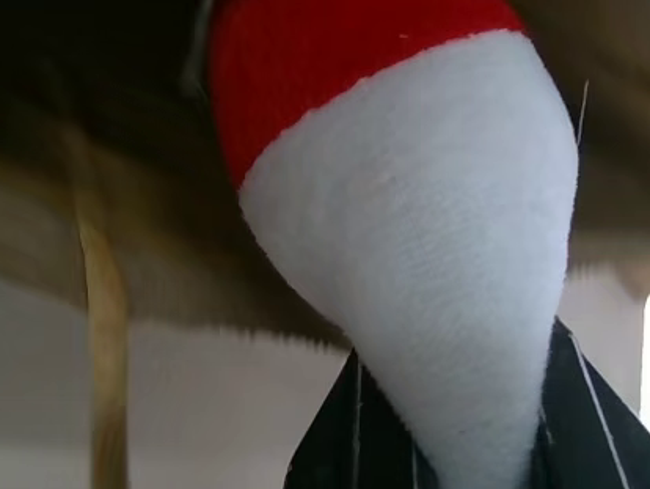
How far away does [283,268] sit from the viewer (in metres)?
0.067

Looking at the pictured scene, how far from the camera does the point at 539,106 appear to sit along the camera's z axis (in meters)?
0.062

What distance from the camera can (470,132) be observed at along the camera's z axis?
0.190ft

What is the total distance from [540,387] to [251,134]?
40mm

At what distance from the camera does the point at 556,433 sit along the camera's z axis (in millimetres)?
58

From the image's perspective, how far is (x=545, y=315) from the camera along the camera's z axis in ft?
0.198

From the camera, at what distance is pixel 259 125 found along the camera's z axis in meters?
0.067

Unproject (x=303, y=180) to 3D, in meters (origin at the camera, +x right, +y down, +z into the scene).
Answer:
(-0.002, -0.007, 0.064)

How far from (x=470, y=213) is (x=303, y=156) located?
0.060 feet

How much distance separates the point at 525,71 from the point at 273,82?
1.04 inches

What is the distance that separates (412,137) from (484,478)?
0.034 metres

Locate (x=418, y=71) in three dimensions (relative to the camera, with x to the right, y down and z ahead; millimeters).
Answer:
(9, -17, 61)

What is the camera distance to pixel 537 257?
5.9 cm

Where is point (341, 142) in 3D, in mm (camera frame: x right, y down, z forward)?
(2, -10, 62)

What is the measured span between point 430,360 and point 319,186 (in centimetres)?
2.0

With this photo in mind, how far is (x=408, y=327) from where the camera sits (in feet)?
0.196

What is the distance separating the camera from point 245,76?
7.0cm
